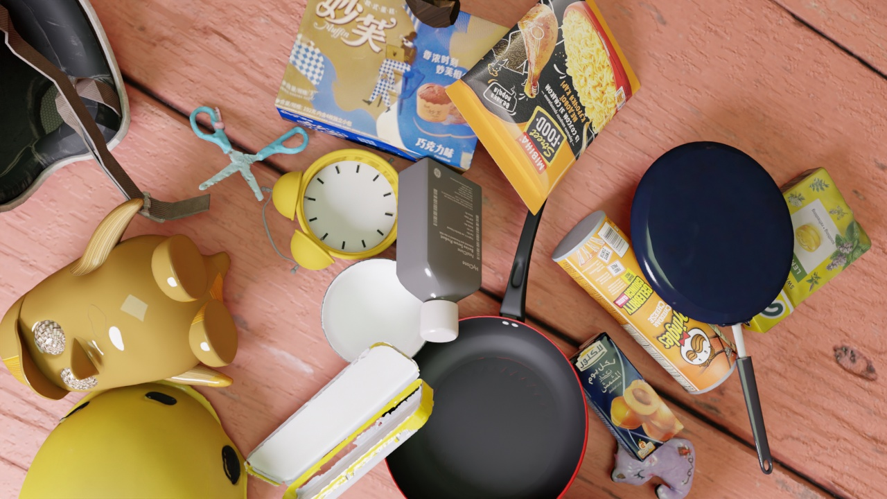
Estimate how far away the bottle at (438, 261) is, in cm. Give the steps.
Edge pixels: (436, 160), (436, 342)
Physical size across the line of sight ~ 18.0 cm
Size in the image = 342 - 160 = 182 px
Focal length ~ 640 px
Depth = focal length * physical size / size in the image = 640 * 18.0 / 182 = 63.3 cm
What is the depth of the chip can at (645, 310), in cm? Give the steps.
Edge pixels: (571, 229), (724, 381)
Physical size across the line of sight ~ 23.6 cm
Size in the image = sqrt((724 - 571)**2 + (381 - 229)**2) = 216 px
Depth = focal length * physical size / size in the image = 640 * 23.6 / 216 = 69.9 cm
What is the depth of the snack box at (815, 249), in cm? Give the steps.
Edge pixels: (745, 326), (863, 230)
Physical size across the line of sight ~ 17.8 cm
Size in the image = sqrt((863 - 745)**2 + (326 - 230)**2) = 152 px
Depth = focal length * physical size / size in the image = 640 * 17.8 / 152 = 74.9 cm
